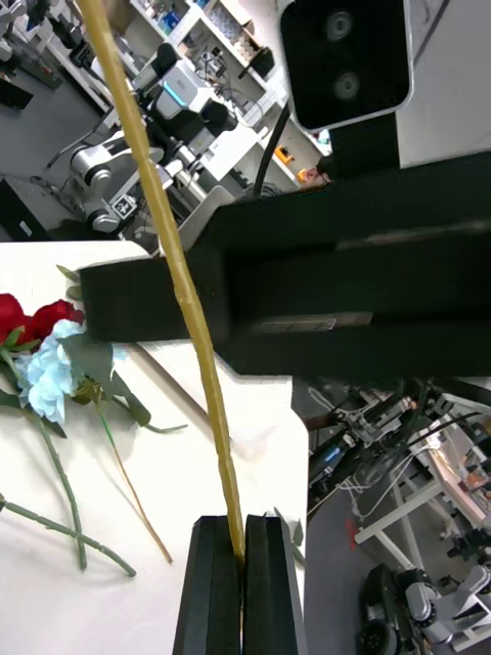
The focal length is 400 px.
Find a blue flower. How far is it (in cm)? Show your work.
Location: (48, 376)
Edge pixels: (32, 408), (67, 320)
Size in the image = sqrt((67 - 32)^2 + (408 - 320)^2) = 95 px
Actual size ≈ 10.7 cm
Depth = focal length * actual size / size in the image = 400 * 10.7 / 95 = 45.1 cm
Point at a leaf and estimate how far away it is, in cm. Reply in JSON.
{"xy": [299, 533], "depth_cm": 70.1}
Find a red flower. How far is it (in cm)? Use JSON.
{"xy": [45, 319], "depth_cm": 50.1}
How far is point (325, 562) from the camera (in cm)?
216.2
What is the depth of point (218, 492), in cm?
61.8
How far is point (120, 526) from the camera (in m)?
0.442
